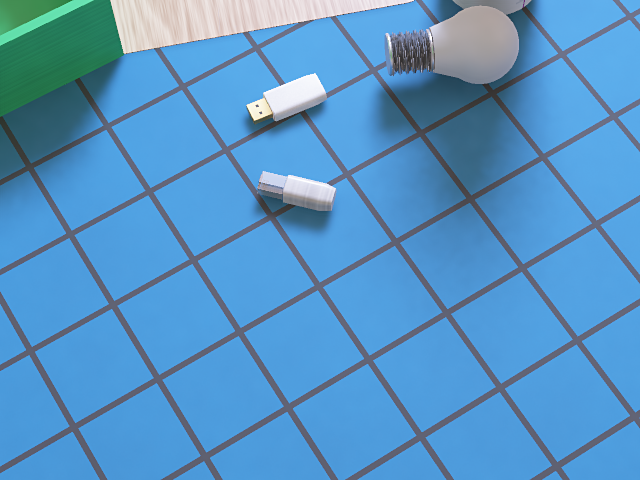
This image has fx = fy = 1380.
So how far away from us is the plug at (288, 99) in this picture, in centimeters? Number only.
80.7
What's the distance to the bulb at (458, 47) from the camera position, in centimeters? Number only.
78.8
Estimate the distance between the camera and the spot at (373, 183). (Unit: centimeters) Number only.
79.3
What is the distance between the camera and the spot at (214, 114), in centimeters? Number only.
81.3
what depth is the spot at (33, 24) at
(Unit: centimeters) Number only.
76.5
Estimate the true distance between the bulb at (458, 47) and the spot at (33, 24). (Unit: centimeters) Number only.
23.9
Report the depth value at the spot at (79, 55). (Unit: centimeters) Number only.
80.7
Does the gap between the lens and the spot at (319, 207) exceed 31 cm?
yep
